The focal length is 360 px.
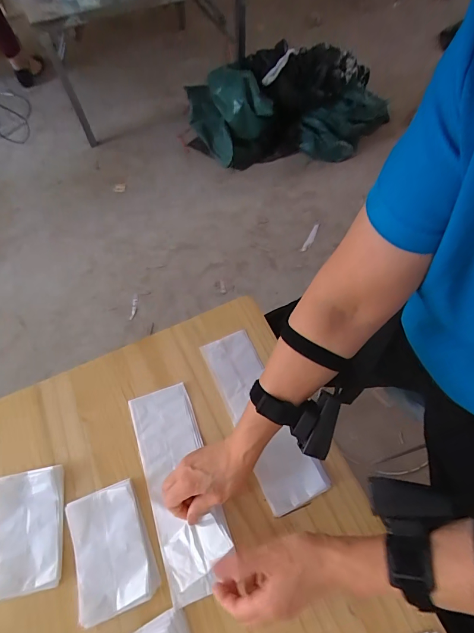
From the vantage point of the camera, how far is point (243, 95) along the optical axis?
4.034 ft

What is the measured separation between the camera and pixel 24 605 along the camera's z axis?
41.0 cm

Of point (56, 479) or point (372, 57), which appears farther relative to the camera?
point (372, 57)

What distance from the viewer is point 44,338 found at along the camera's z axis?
1067 mm

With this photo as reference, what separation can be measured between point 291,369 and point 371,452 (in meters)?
0.627

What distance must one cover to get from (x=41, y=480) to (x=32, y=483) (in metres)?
0.012

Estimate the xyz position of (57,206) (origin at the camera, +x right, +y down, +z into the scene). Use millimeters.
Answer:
(-637, -392, 1265)

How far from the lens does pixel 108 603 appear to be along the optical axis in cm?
39.8

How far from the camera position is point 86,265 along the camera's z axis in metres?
1.160

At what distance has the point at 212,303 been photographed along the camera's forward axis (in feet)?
3.698

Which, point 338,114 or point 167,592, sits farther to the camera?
point 338,114

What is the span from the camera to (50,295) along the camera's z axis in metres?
1.118

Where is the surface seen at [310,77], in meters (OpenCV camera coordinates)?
(0.254, -0.821, 1.222)

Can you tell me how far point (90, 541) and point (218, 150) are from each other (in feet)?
4.128

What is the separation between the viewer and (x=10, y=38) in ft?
5.404

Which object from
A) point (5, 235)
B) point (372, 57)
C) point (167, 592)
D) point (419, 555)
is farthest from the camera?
point (372, 57)

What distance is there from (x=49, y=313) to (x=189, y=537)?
89.3 centimetres

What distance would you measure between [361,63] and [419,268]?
141.8 cm

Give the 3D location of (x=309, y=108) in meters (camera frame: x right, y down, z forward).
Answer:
(0.269, -0.774, 1.325)

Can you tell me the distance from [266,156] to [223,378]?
110.8cm

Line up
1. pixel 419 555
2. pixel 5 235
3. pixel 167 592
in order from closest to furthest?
pixel 419 555, pixel 167 592, pixel 5 235

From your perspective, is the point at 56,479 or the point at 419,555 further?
the point at 56,479

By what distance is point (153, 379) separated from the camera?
1.716 ft
